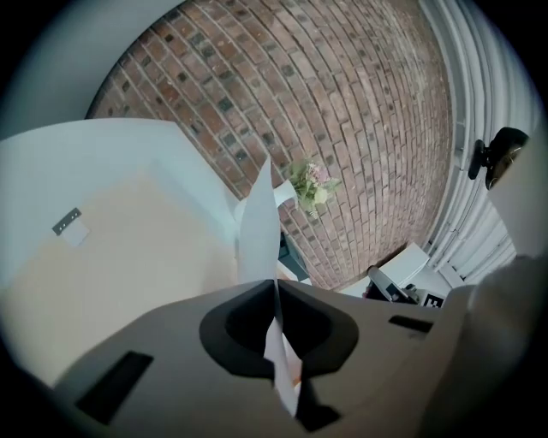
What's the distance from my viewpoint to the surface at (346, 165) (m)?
0.520 m
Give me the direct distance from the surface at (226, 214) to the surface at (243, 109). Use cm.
35.6 cm
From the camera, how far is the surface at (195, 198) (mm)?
285 mm
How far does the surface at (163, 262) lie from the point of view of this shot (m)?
0.147 m
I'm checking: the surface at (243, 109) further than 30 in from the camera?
no
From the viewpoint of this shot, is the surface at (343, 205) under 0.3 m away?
no
